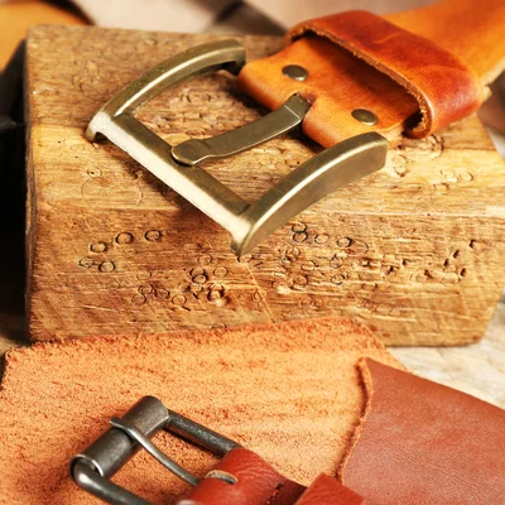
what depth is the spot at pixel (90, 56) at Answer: 0.380 metres
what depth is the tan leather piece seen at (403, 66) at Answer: 0.362 metres
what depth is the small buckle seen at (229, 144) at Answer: 0.342 metres
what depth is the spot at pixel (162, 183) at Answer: 0.339 metres
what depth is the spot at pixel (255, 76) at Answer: 0.364 metres
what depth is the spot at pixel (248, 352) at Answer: 0.359 metres
